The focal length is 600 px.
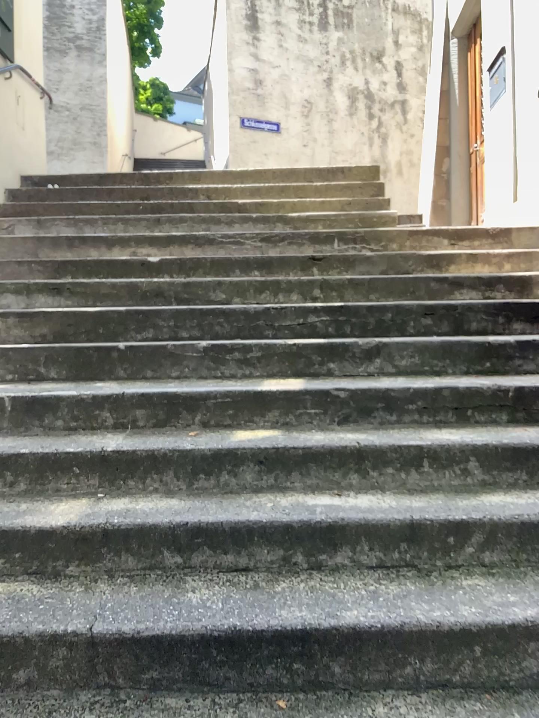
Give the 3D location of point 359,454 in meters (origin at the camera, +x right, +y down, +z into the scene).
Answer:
(0.31, 0.34, 2.09)

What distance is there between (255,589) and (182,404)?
961 mm

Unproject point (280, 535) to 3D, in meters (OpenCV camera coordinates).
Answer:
(0.03, 0.53, 1.77)

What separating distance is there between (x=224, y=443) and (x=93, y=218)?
263 cm

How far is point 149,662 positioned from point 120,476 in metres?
0.72

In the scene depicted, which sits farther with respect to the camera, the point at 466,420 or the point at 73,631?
the point at 466,420

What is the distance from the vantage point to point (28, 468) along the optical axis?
2.08 metres

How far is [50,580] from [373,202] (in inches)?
142

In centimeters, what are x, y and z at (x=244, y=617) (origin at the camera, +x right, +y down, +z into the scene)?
(-6, 64, 148)

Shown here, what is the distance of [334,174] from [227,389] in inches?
114

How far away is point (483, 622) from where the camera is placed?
145 centimetres

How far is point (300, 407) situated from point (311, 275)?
1162mm

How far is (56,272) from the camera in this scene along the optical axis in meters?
3.46

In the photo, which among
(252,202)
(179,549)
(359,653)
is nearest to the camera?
(359,653)

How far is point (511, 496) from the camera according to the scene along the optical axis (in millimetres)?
1887

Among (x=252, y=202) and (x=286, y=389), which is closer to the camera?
(x=286, y=389)

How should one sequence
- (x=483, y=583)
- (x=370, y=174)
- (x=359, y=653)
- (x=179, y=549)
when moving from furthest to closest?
(x=370, y=174) > (x=179, y=549) > (x=483, y=583) > (x=359, y=653)

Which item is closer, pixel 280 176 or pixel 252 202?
pixel 252 202

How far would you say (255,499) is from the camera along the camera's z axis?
1912mm

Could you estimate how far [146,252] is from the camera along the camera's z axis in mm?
3652

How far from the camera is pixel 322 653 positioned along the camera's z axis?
1.45m

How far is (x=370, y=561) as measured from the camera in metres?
1.72

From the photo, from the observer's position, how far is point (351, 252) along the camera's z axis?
3.60 meters
